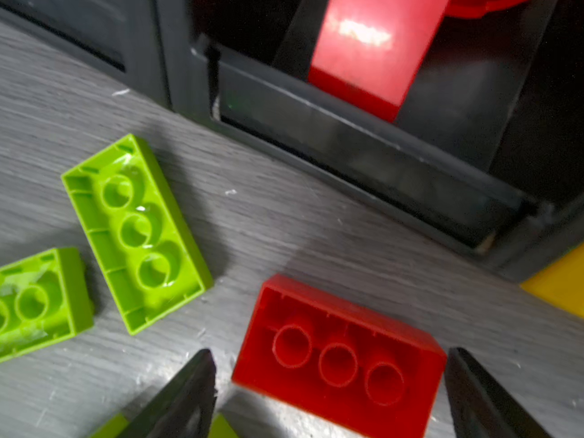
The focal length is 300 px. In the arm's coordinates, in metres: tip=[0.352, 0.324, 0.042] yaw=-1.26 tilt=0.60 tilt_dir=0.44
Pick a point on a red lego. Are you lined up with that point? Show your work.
Red lego: pixel (337, 361)
Going straight down, the gripper lands at: (331, 354)
Error right in the picture ≈ 0.002 m
Error up in the picture ≈ -0.003 m
Picture right, in the arm's axes = (cos(yaw), sin(yaw)) = (cos(-1.26), sin(-1.26)) = (0.306, -0.952)
Picture up, in the arm's axes = (-sin(yaw), cos(yaw)) = (0.952, 0.306)
Move = error right × picture right + error up × picture up = 0.002 × (0.306, -0.952) + (-0.003) × (0.952, 0.306) = (-0.002, -0.003) m
Target = tip + move = (0.352, 0.324) + (-0.002, -0.003) = (0.350, 0.321) m
Length of the move = √((-0.002)² + (-0.003)²) = 0.004 m
Lined up (within 0.02 m)? 0.004 < 0.02, so yes
